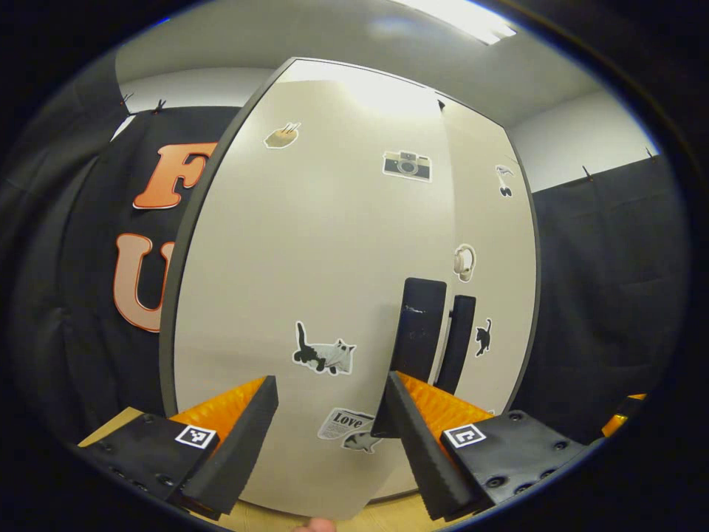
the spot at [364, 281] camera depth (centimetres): 22.4
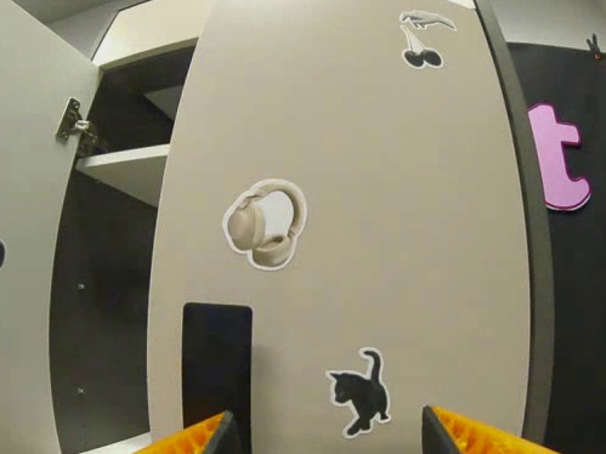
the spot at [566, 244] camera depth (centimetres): 65.3
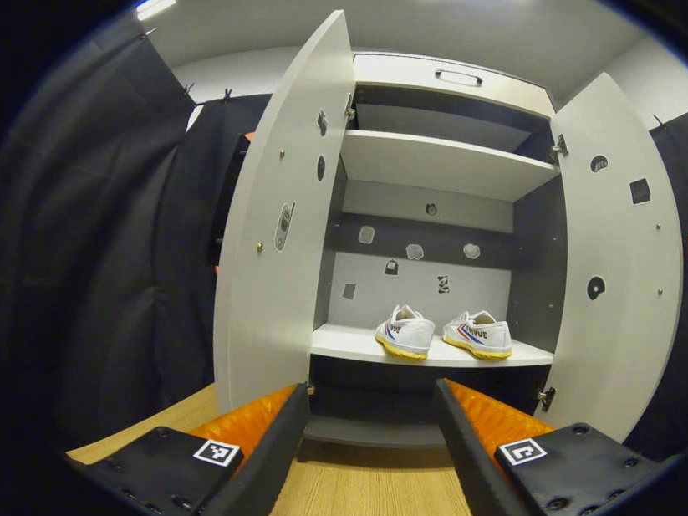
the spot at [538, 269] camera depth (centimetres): 48.2
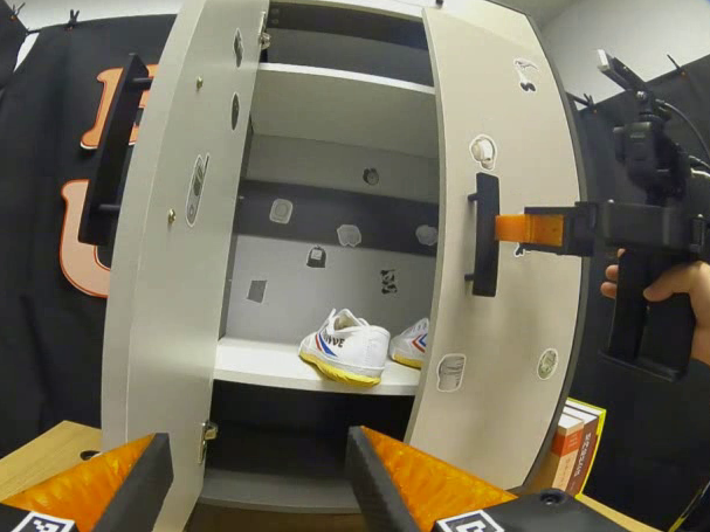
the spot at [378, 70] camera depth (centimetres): 65.5
